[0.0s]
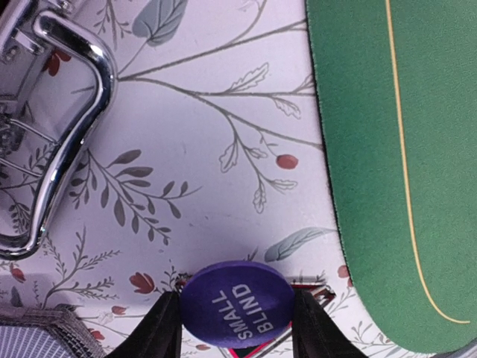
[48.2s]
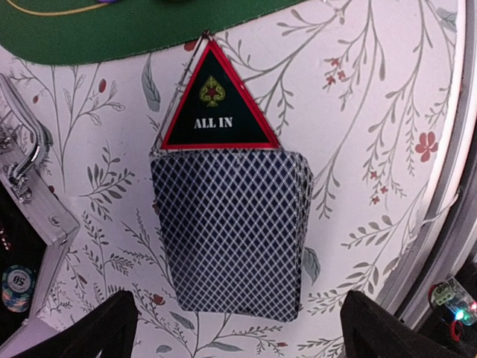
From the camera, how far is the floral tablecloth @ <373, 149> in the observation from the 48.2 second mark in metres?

I'd say 0.111 m.

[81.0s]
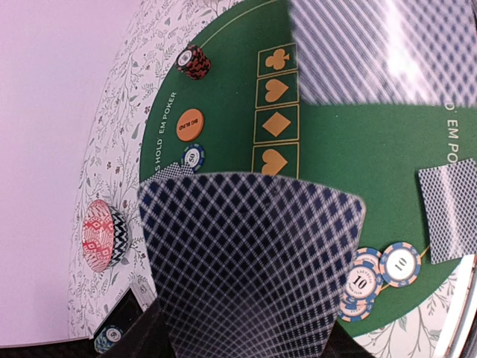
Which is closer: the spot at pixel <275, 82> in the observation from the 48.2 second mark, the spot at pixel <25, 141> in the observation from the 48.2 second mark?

The spot at pixel <275, 82> in the observation from the 48.2 second mark is the nearer one.

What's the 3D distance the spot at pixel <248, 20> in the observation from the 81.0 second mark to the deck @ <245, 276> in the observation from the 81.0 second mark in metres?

Roughly 0.380 m in a straight line.

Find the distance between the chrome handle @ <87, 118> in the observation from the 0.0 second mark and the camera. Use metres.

The camera is 0.075 m from the chrome handle @ <87, 118> in the observation from the 0.0 second mark.

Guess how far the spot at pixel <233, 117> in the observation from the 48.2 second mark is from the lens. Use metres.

The spot at pixel <233, 117> in the observation from the 48.2 second mark sits about 0.116 m away.

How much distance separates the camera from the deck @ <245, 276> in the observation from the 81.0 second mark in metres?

Maybe 0.065 m.

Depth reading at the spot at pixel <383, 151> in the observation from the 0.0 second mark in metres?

Depth: 0.089 m.

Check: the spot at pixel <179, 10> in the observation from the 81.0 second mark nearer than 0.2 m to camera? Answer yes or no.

no

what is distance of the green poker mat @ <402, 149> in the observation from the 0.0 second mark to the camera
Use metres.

0.089 m from the camera.

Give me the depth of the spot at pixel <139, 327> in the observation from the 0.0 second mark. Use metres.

About 0.064 m.

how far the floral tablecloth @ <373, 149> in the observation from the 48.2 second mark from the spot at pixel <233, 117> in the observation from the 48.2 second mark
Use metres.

I'd say 0.069 m.

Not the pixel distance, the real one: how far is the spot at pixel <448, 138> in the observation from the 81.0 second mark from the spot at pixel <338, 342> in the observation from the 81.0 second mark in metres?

My estimate is 0.225 m.

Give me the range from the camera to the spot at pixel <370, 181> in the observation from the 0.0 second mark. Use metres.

Its depth is about 0.092 m.

